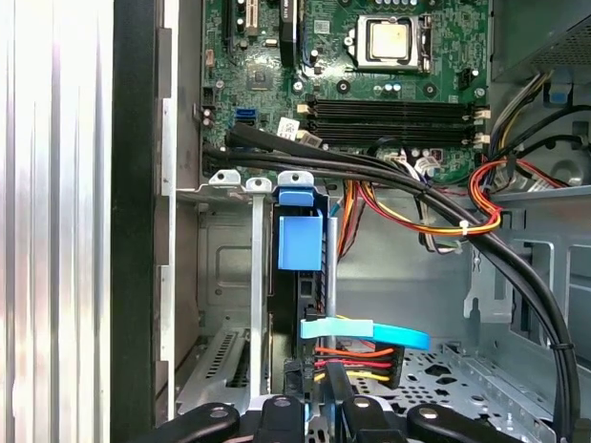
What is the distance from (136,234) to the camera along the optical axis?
0.537 feet

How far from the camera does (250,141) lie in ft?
0.858

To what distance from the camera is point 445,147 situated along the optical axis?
328 mm

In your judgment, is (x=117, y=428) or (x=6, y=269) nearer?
(x=117, y=428)

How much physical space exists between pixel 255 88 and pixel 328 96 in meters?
0.063

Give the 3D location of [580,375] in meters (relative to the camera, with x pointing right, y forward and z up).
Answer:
(0.164, 0.214, -0.088)

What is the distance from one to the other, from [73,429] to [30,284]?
0.140 meters

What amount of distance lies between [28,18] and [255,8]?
206 mm

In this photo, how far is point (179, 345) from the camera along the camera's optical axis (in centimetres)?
25.8

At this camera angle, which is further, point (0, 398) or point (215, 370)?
point (0, 398)

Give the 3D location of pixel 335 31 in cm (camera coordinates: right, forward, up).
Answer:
(3.4, 32.4, 16.3)

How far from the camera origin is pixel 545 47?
27.2cm

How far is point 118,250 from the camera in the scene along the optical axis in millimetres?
164

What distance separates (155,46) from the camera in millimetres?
164

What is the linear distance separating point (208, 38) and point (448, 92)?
210 mm

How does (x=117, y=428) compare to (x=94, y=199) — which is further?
(x=94, y=199)

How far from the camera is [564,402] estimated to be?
0.672 ft

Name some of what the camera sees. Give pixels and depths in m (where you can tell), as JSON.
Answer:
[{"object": "cables", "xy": [354, 357]}, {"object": "disk", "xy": [300, 245], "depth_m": 0.182}]
